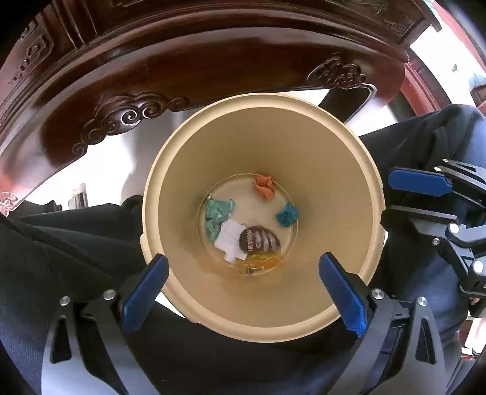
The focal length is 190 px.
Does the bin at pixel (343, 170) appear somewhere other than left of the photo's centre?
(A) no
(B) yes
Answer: (B)
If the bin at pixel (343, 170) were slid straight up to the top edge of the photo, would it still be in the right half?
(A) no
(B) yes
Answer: (B)
